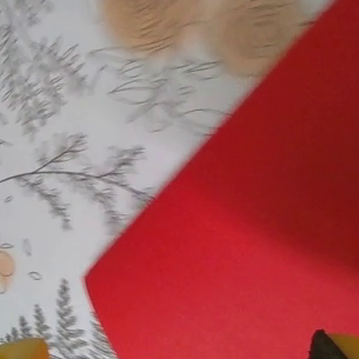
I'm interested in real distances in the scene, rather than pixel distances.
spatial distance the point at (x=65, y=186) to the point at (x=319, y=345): 119 mm.
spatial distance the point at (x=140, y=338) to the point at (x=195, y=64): 95 mm.
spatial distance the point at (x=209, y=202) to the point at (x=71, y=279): 73 mm.
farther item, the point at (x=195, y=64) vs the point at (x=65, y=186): The point at (x=65, y=186).
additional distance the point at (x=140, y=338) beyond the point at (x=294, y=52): 31 mm.
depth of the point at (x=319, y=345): 88 mm.
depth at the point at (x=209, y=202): 144 mm.
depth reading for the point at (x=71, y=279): 182 mm.
